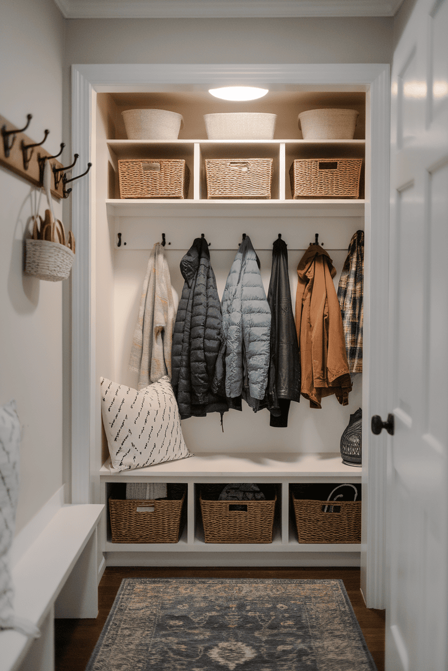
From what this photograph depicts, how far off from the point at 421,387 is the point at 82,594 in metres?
1.69

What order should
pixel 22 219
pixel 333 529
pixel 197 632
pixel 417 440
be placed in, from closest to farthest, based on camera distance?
pixel 417 440 < pixel 22 219 < pixel 197 632 < pixel 333 529

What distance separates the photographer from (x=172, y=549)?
2.63 m

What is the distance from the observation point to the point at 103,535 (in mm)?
2590

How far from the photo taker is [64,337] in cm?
227

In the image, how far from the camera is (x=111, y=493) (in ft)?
9.20

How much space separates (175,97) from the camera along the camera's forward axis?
279cm

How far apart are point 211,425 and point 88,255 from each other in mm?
1296

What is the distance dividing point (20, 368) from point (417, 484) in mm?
1301

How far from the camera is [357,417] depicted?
9.17 feet

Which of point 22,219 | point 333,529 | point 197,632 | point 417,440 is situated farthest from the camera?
point 333,529

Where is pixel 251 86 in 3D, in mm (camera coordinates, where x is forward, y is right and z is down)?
(2240, 121, -1089)

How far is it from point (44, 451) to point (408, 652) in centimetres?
141

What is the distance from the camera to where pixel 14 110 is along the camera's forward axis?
1.69 metres

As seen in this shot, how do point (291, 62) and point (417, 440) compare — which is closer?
point (417, 440)

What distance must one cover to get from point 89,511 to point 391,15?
8.23ft

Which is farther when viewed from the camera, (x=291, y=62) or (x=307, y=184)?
(x=307, y=184)

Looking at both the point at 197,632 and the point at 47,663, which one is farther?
the point at 197,632

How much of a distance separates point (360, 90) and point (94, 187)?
4.20 ft

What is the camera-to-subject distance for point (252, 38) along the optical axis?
2.23 metres

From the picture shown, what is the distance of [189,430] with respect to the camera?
10.0 ft

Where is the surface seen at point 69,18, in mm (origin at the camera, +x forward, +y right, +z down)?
(2244, -674, -1387)

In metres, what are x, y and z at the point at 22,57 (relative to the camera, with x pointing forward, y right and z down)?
(1.77, -0.69, -0.96)
